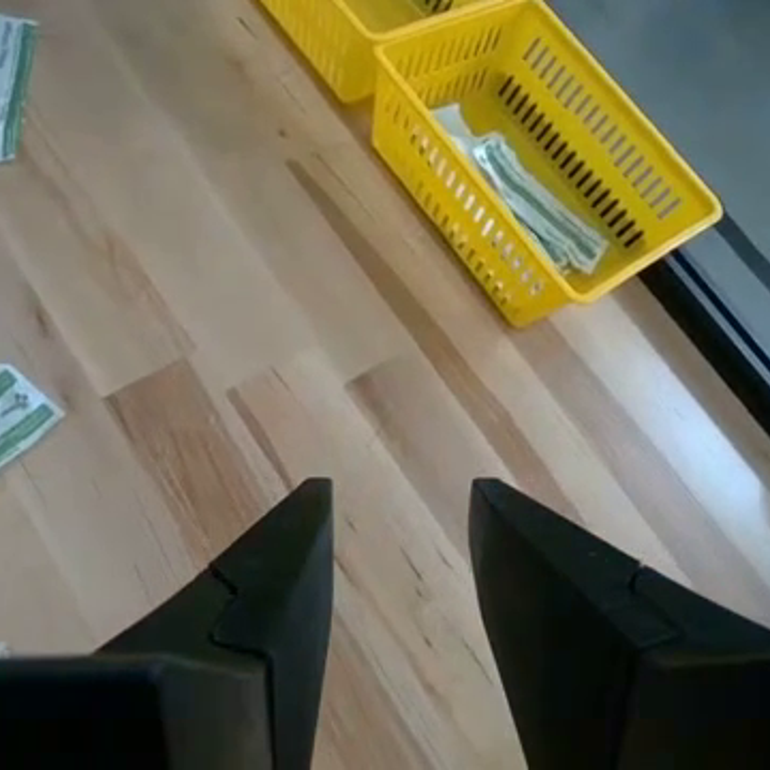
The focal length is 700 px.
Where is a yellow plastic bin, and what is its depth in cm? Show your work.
Pixel: (495, 60)
Endpoints: (435, 220), (615, 82)
Size in the image = √((615 − 435)² + (220 − 82)²) = 227 px
True size ≈ 11.4 cm
Distance = focal length × true size / size in the image = 700 × 11.4 / 227 = 35.2 cm
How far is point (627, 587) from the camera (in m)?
0.07
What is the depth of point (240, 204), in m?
0.33
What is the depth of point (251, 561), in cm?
7.6
